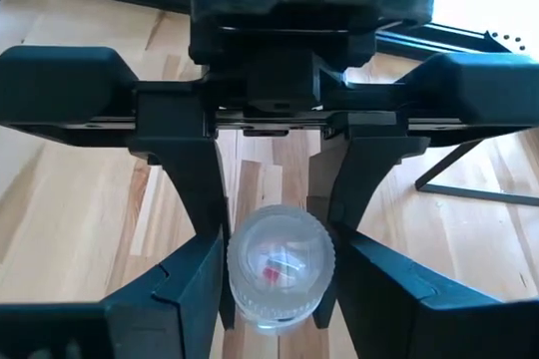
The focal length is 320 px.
**How far is the bottle from the end effector fingertips? (in centimeters) Format: JSON**
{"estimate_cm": 1.4}

